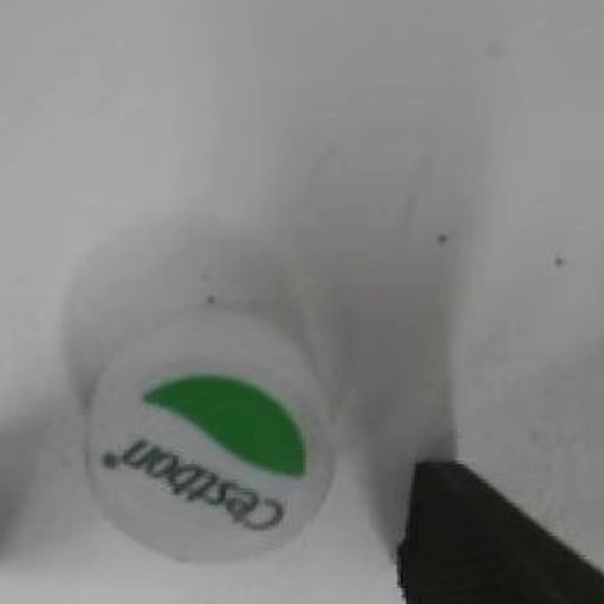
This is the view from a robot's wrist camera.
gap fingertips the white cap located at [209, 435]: 1.4 in
